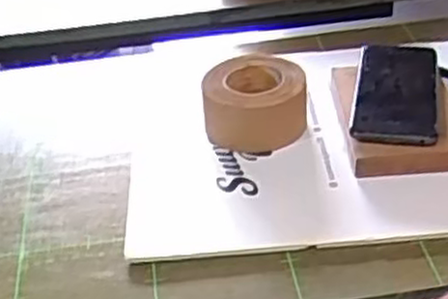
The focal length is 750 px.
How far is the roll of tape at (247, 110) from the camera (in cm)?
68.8
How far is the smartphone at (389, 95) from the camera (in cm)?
68.4
